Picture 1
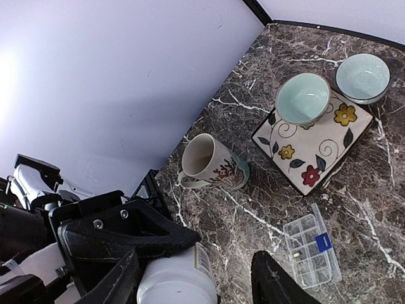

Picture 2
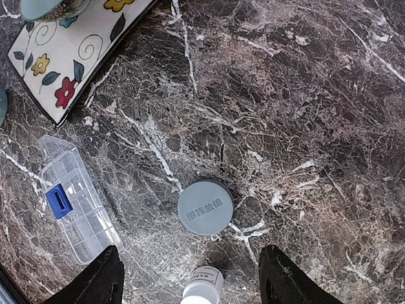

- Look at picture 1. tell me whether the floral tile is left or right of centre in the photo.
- Right
